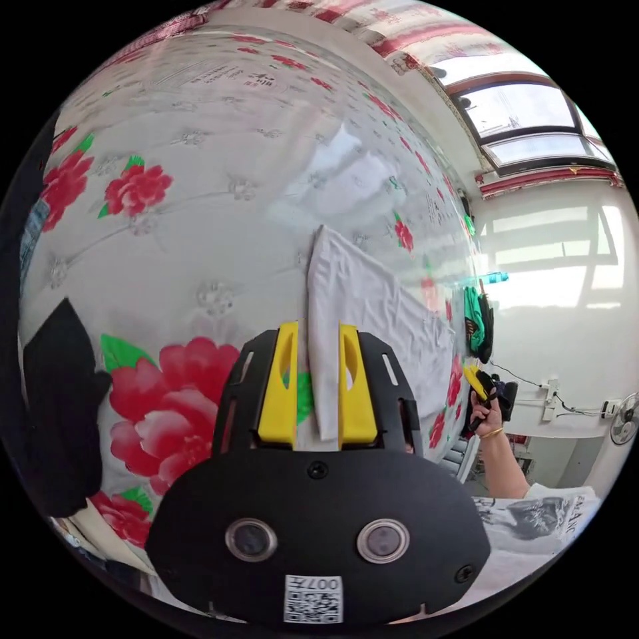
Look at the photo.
At what distance from the camera does the spot at (309, 167) appear, in inches? Roughly is fine.
9 inches.
What is the distance between the camera and the spot at (251, 192), in inches? Roughly is fine.
7 inches.
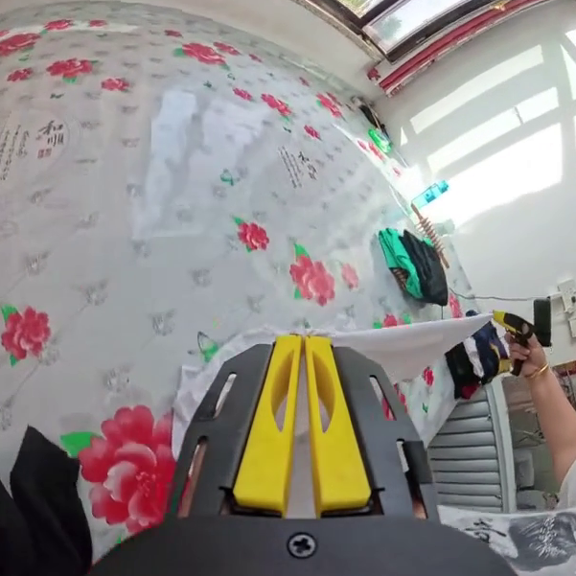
At what distance from the camera does the spot at (433, 192) appear, in inches? Roughly is fine.
52 inches.
What is the distance between the camera and the spot at (208, 199), in inches? Roughly is fine.
22 inches.
